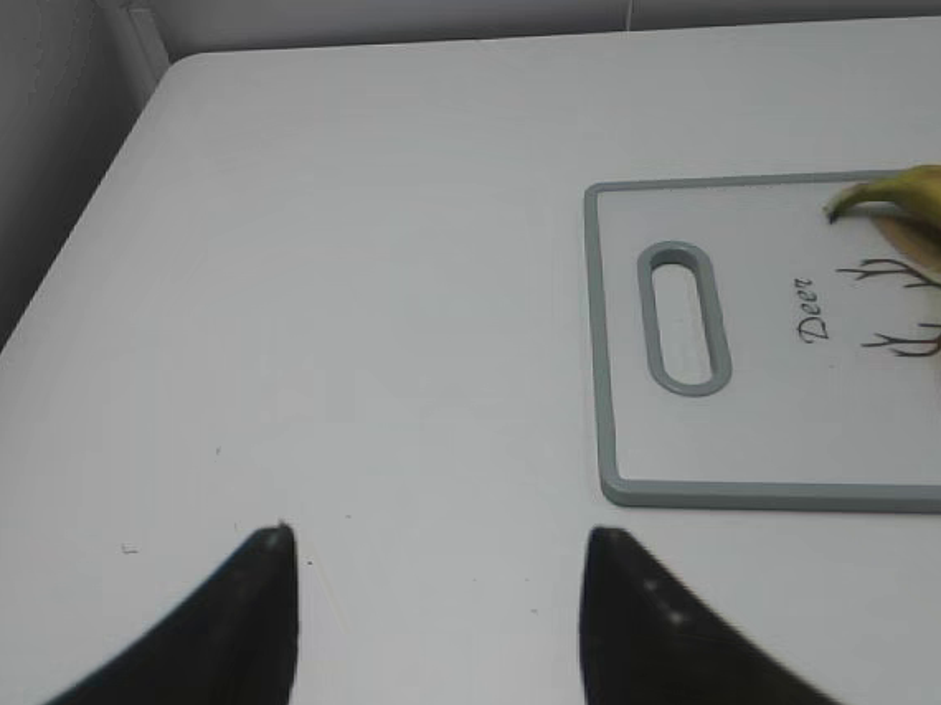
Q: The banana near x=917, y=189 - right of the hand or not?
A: Yes
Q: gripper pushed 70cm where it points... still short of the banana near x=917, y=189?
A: No
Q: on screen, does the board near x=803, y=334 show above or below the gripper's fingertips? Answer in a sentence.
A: In the photo, the board near x=803, y=334 is above the gripper's fingertips.
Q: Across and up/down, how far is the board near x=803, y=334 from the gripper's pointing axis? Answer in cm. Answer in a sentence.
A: Aligning the claw with the board near x=803, y=334 in the end effector's frame takes 19.4cm to the right and 5.8cm down.
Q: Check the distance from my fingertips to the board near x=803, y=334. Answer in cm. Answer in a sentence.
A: The board near x=803, y=334 is located 36.8cm from the end effector's fingertips.
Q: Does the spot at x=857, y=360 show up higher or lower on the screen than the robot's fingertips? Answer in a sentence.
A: The spot at x=857, y=360 is higher in the picture.
